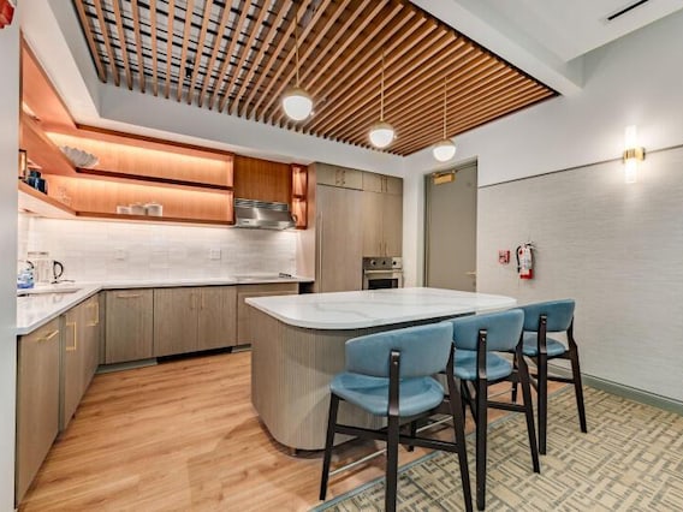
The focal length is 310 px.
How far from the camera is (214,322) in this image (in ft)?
12.3

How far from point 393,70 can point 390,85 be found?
0.28 meters

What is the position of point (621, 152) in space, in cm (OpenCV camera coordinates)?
(253, -94, 290)

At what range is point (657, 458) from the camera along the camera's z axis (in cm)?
198

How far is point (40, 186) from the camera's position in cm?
227

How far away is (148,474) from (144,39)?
322cm

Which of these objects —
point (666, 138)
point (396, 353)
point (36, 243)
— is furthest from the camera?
point (36, 243)

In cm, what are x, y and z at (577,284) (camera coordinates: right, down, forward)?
(234, 28, 318)

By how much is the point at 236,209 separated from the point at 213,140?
88cm

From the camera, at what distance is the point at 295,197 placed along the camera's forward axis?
4.73 meters

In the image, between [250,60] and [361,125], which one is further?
[361,125]

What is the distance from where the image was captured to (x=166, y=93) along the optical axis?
10.8 feet

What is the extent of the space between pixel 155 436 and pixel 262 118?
3.52m

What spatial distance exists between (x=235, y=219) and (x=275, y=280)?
0.97 metres

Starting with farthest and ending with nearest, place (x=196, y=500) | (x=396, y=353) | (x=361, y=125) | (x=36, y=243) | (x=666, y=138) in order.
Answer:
1. (x=361, y=125)
2. (x=36, y=243)
3. (x=666, y=138)
4. (x=196, y=500)
5. (x=396, y=353)

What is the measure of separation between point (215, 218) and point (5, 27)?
10.2ft

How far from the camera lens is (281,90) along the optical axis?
3.33 meters

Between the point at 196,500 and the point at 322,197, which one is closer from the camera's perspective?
the point at 196,500

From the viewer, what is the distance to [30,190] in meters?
1.97

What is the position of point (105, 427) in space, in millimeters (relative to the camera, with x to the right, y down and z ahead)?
(-1699, 1231, 2227)

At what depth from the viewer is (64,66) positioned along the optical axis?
7.45 ft

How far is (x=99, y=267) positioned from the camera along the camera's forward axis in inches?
140

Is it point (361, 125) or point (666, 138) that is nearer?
point (666, 138)
